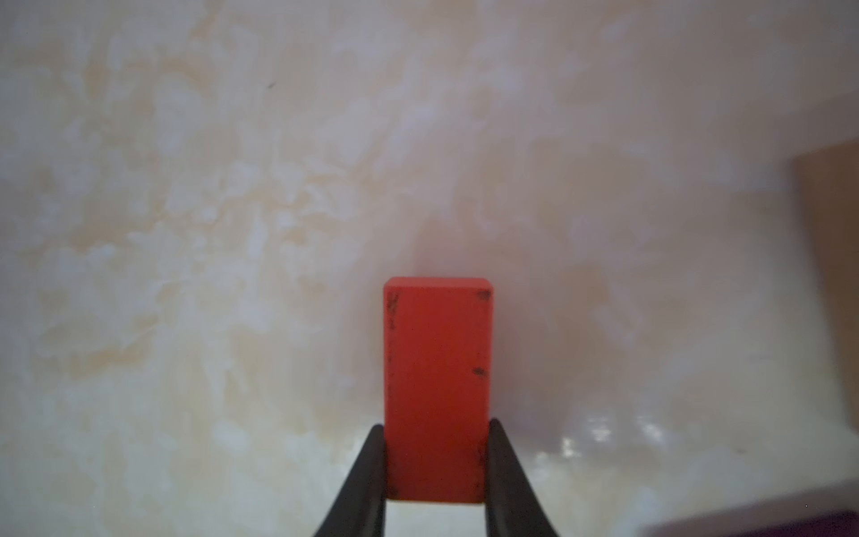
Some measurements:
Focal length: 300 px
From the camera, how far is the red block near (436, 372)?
7.6 centimetres
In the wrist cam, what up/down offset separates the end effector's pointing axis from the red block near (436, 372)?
Up: 3.2 centimetres
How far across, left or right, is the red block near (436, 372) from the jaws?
Right: 0.2 centimetres
